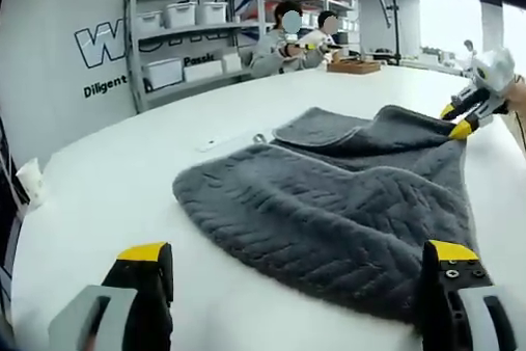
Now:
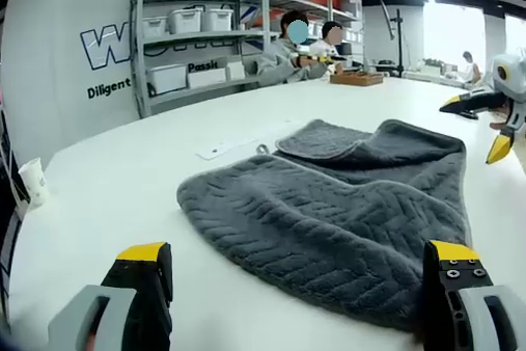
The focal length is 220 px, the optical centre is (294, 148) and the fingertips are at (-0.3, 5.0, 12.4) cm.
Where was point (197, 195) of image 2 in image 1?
[193, 187]
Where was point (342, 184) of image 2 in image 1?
[341, 171]
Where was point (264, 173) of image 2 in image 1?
[261, 162]
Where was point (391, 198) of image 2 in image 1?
[392, 185]
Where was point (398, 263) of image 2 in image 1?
[401, 251]
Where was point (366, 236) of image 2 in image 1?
[367, 224]
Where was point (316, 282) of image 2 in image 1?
[317, 273]
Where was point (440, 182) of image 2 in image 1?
[441, 168]
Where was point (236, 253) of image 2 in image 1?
[233, 245]
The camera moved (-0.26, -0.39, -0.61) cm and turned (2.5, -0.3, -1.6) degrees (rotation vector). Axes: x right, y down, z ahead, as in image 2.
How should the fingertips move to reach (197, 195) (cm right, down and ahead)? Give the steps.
Same point in image 1: (193, 187)
Lens distortion: small
Without the rotation = (193, 187) rotated by (-2.5, 0.3, 1.6) degrees = (192, 194)
Parallax in x = 192 - 197 = -5 px, too small to triangulate
Depth by eye ~ 23.5 cm
Right of the camera ~ -11.4 cm
Down from the camera ~ 5.5 cm
Offset = (right, down, depth) - fingertips = (-11.4, 5.5, 23.5) - (-0.3, 5.0, 12.4) = (-11.1, 0.5, 11.1) cm
Between the fingers? no
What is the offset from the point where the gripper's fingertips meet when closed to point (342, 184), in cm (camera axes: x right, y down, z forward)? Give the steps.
Same point in image 1: (341, 171)
Lens distortion: small
Without the rotation = (341, 171) rotated by (-2.5, 0.3, 1.6) degrees = (342, 182)
Parallax in y = 182 - 184 = -2 px, too small to triangulate
Depth by eye ~ 27.1 cm
Right of the camera ~ 6.1 cm
Down from the camera ~ 4.5 cm
Offset = (right, down, depth) - fingertips = (6.1, 4.5, 27.1) - (-0.3, 5.0, 12.4) = (6.4, -0.5, 14.7) cm
Between the fingers? no
